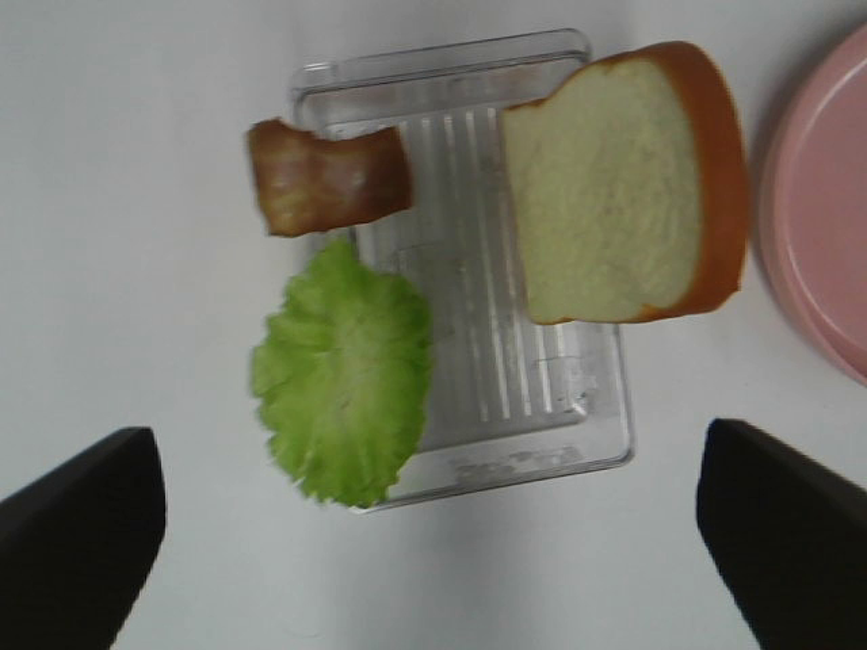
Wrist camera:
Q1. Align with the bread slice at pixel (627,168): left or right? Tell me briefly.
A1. Right, judging by the image.

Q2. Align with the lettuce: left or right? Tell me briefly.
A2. Left, judging by the image.

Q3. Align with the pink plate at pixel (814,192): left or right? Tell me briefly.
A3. Right, judging by the image.

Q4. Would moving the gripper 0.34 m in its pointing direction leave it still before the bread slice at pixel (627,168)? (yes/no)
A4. no

